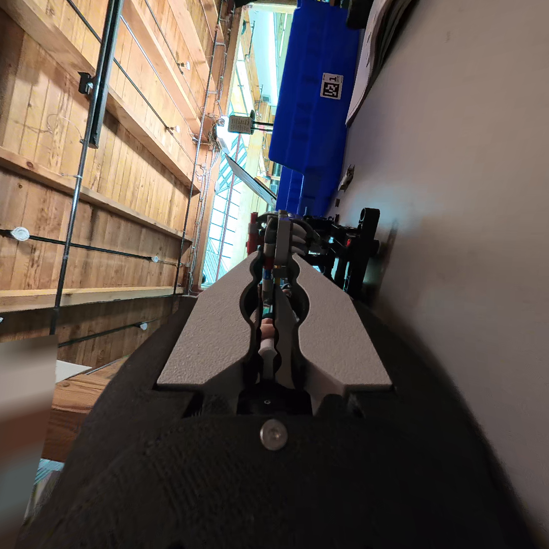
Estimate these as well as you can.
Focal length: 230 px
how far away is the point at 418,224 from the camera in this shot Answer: approximately 9.9 cm
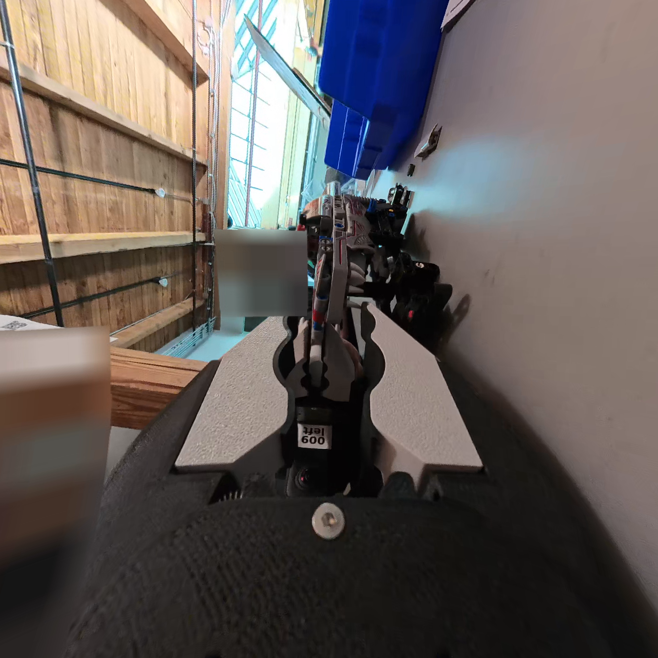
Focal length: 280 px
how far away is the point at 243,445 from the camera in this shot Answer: approximately 6.6 cm
